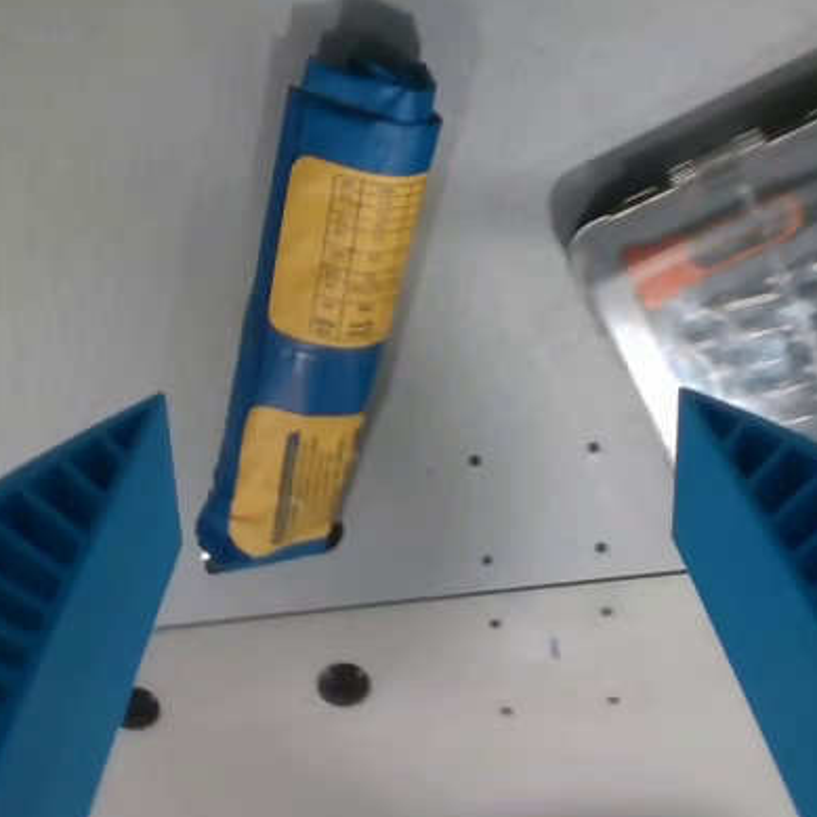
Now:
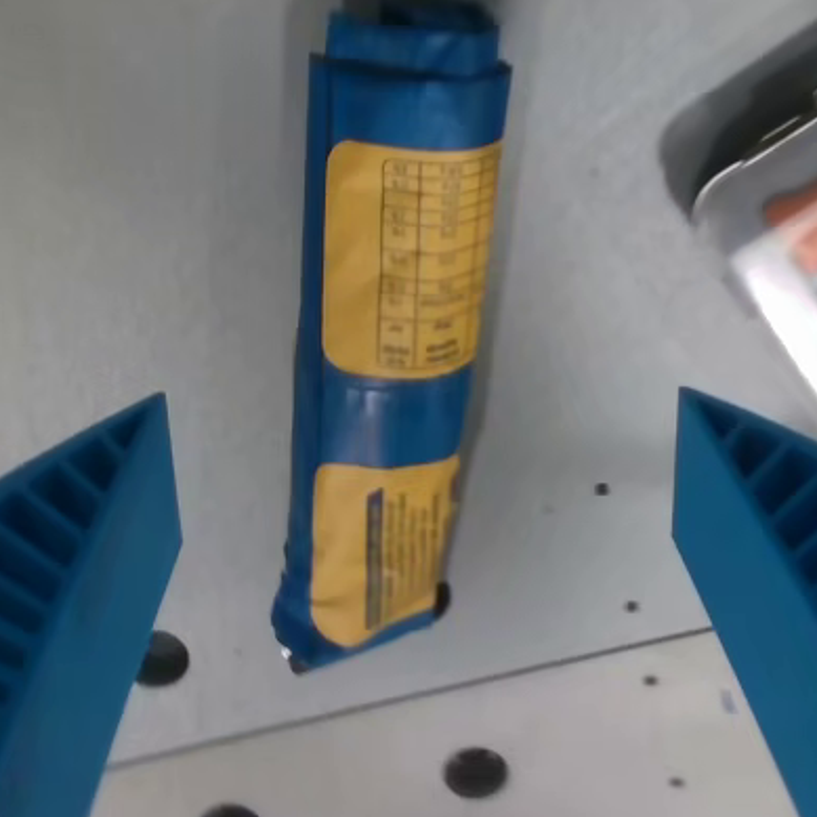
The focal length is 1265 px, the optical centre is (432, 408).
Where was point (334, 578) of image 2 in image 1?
[252, 499]
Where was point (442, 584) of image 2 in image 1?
[337, 522]
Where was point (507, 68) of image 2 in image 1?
[438, 119]
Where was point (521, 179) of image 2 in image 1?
[441, 204]
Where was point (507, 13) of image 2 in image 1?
[443, 78]
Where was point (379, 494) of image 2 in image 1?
[297, 435]
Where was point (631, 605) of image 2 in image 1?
[486, 559]
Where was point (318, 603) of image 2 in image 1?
[236, 518]
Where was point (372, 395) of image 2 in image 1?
[302, 356]
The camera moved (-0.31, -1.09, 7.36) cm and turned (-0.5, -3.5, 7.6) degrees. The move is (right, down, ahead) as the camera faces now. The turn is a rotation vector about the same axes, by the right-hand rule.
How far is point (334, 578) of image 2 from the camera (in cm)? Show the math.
Match in image 1: (252, 499)
Lens distortion: small
With the camera's turn undone = (252, 499) rotated by (0.5, 3.5, -7.6) degrees = (343, 505)
Shift in y = 505 - 578 = -73 px
Pixels from centre = 505 - 408 = 97 px
Depth = (focal length * move down - pixels from centre * move ahead) / shift = (1265 * (-1.09) - 97 * 7.36) / (-73) = (-1378.85 - 713.92) / (-73) = -2092.77 / (-73) = 28.7 cm
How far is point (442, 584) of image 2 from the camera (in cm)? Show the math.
Match in image 1: (337, 522)
Lens distortion: small
With the camera's turn undone = (337, 522) rotated by (0.5, 3.5, -7.6) degrees = (429, 517)
Shift in y = 517 - 584 = -67 px
Pixels from centre = 517 - 408 = 109 px
Depth = (focal length * move down - pixels from centre * move ahead) / shift = (1265 * (-1.09) - 109 * 7.36) / (-67) = (-1378.85 - 802.24) / (-67) = -2181.09 / (-67) = 32.6 cm
